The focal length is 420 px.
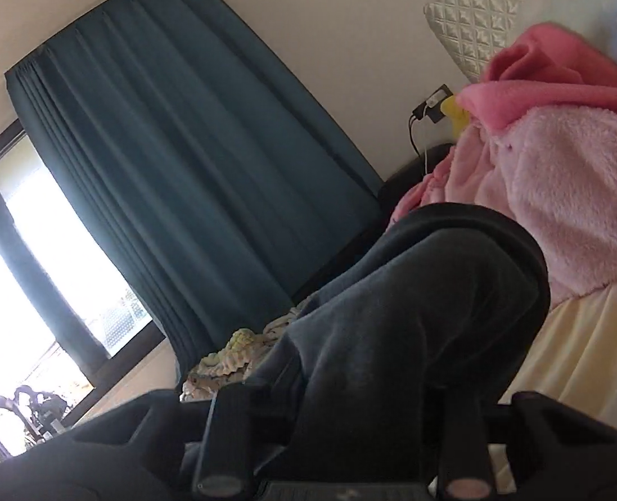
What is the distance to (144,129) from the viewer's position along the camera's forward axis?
171.0 cm

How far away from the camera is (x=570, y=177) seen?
0.28 metres

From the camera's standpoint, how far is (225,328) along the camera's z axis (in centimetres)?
168.9

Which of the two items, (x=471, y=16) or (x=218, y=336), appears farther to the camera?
(x=218, y=336)

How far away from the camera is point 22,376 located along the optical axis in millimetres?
1694

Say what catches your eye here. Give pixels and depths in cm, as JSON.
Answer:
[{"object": "teal curtain", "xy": [187, 158], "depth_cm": 176.2}]

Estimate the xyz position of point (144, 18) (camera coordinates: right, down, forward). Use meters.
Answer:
(-0.855, -1.171, 1.780)

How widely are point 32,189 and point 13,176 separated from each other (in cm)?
15.9

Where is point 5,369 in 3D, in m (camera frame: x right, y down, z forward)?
(-1.566, 0.582, 1.672)

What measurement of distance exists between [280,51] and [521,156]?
176.3 centimetres

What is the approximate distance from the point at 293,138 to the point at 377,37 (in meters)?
0.71

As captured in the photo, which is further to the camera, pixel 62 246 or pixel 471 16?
pixel 62 246

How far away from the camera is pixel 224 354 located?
1.30 m

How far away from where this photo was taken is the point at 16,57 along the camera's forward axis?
5.055ft

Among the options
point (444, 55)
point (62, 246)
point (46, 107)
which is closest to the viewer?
point (444, 55)

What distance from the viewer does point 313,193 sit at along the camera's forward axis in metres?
1.89

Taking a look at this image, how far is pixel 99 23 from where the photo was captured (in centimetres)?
172.8

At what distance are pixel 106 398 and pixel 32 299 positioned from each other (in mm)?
606
